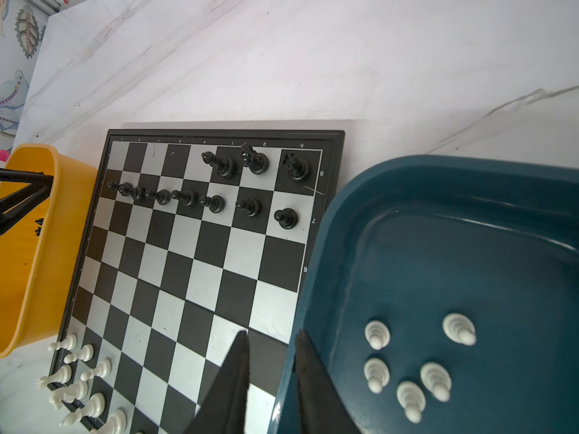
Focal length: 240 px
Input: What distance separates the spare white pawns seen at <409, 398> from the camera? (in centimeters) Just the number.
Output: 16.4
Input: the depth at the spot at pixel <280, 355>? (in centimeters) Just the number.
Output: 18.8
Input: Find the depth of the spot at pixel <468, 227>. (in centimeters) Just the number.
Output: 17.0
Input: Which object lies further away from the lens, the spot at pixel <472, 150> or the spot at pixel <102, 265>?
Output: spot at pixel <102, 265>
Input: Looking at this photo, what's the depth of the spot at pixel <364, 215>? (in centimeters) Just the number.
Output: 18.3
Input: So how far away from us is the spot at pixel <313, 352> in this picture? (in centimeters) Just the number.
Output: 8.2
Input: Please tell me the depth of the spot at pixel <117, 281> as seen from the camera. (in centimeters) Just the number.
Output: 26.4
